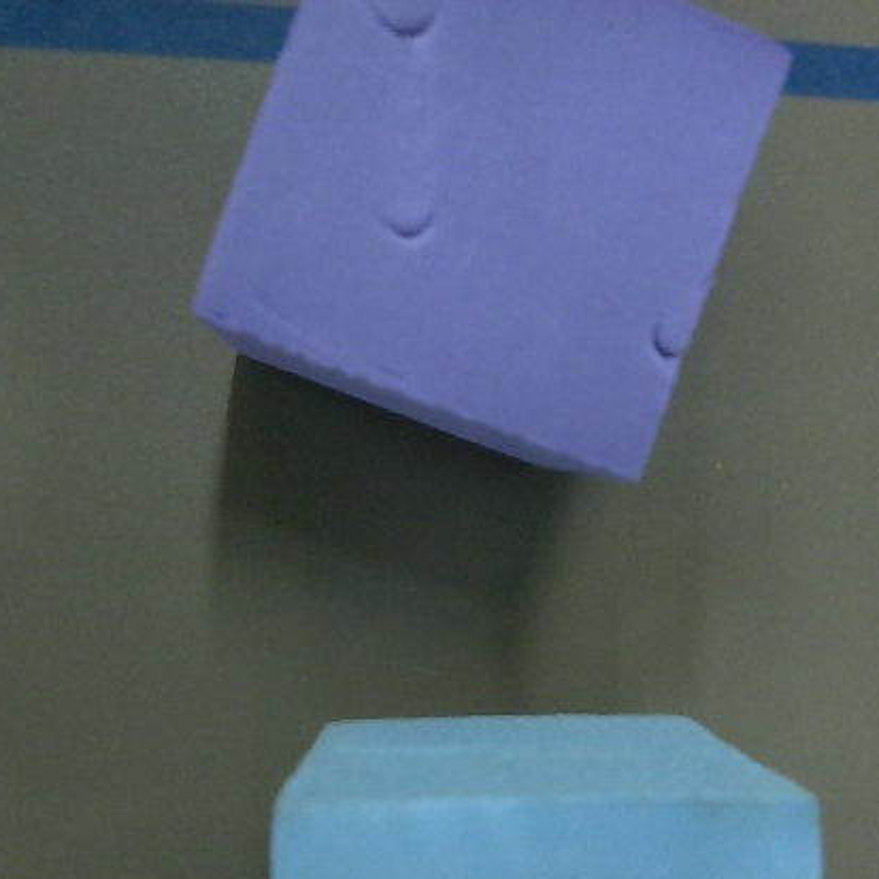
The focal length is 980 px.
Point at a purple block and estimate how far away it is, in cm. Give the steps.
Location: (488, 190)
Edge pixels: (264, 106), (714, 270)
Span in pixels = √((714 - 264)² + (270 - 106)²) = 479 px
Physical span ≈ 6.0 cm
Distance = focal length · physical span / span in pixels = 980 · 6.0 / 479 = 12.3 cm
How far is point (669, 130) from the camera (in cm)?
12.5
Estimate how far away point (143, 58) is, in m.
0.174
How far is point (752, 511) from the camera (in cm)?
19.3
